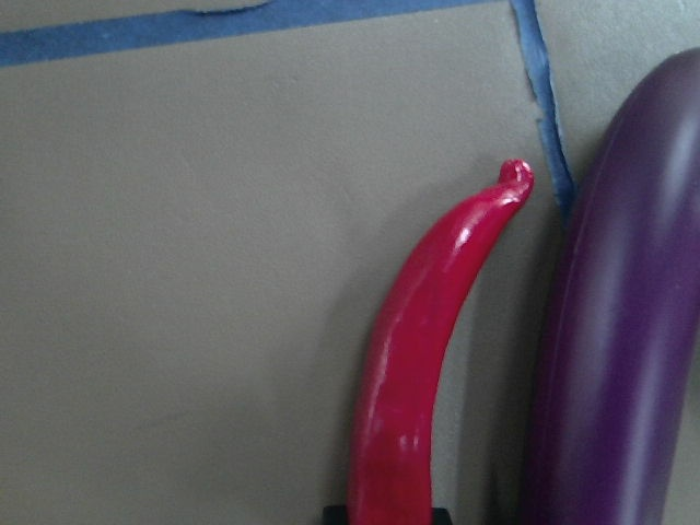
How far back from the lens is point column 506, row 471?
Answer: 16.7 centimetres from the camera.
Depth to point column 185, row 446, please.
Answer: It's about 15.0 centimetres away.
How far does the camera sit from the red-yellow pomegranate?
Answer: I don't see a red-yellow pomegranate.
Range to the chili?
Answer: Depth: 14.3 centimetres.
